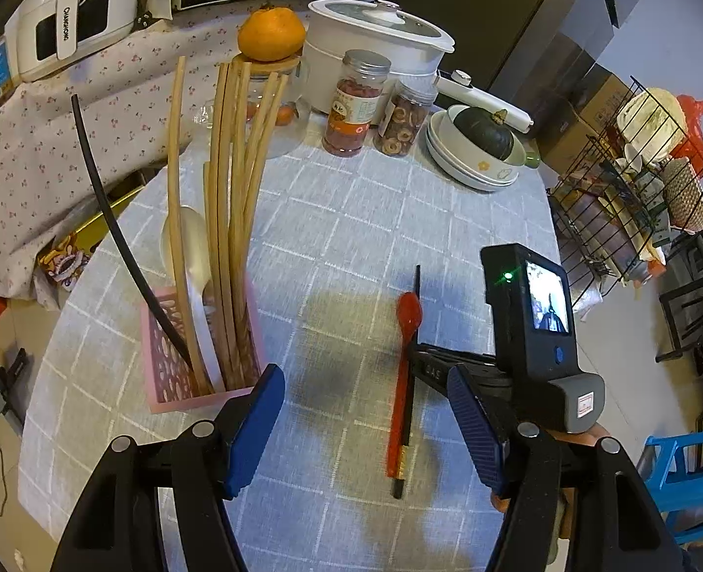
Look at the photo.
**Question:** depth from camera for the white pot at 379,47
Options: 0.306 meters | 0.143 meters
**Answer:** 0.306 meters

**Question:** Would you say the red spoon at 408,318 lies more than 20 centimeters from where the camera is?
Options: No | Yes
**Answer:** Yes

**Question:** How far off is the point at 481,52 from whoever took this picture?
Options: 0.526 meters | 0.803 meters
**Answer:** 0.526 meters

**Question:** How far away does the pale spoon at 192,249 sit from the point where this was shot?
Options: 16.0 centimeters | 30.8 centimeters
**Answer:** 16.0 centimeters

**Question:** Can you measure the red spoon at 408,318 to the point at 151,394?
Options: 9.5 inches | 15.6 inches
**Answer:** 9.5 inches

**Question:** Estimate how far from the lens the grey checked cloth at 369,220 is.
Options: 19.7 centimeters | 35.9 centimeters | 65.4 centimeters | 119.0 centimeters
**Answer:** 35.9 centimeters

